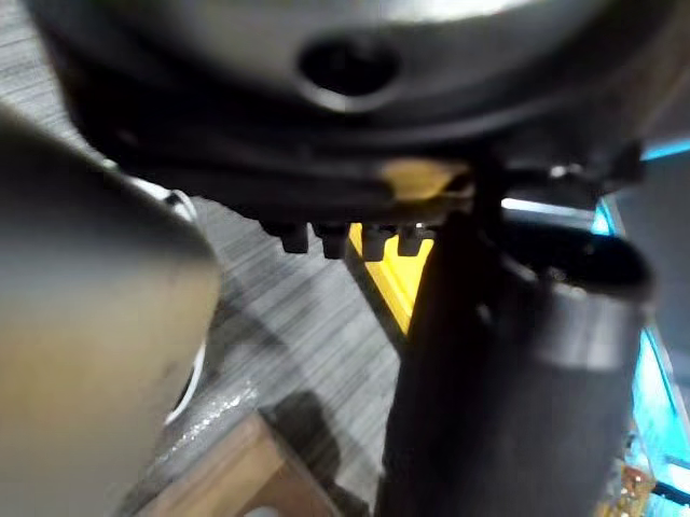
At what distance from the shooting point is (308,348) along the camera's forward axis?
2.356 feet

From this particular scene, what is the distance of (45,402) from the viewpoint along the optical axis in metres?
0.072

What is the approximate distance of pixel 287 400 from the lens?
69.8 cm

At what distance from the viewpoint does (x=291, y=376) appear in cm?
70.1

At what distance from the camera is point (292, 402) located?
70.5 centimetres

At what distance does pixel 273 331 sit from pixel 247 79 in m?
0.669

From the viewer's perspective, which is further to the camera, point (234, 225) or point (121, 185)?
point (234, 225)

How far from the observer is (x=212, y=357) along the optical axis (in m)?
0.620

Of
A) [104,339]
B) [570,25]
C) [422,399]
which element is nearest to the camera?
[570,25]

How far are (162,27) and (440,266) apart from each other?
5.2 centimetres

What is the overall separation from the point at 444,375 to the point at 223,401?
68.1 cm

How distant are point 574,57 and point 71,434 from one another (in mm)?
123

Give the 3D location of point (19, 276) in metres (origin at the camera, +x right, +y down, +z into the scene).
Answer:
(-0.072, 0.000, 0.068)

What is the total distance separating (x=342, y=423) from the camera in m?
0.772

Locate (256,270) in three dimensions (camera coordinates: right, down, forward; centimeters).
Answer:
(-20.8, -1.4, 65.2)

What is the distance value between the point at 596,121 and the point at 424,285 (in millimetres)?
36

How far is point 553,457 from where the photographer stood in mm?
47

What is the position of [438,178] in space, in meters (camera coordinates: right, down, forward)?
(0.013, -0.017, 0.055)

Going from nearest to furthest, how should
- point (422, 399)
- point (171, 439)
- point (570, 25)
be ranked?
point (570, 25), point (422, 399), point (171, 439)

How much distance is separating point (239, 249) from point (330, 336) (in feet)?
0.909

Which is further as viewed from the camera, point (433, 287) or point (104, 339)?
point (104, 339)

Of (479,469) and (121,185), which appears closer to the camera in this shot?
(479,469)

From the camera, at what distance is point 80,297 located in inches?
3.01
